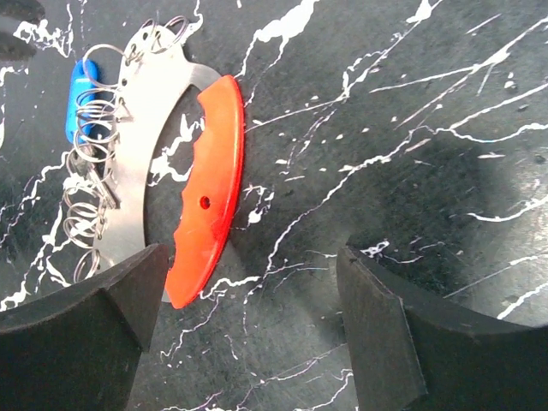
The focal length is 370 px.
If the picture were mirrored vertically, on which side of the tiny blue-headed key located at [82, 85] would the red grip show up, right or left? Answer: right
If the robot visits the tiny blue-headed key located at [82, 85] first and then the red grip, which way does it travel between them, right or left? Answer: right
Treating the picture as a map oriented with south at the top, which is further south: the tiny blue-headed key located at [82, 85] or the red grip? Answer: the tiny blue-headed key
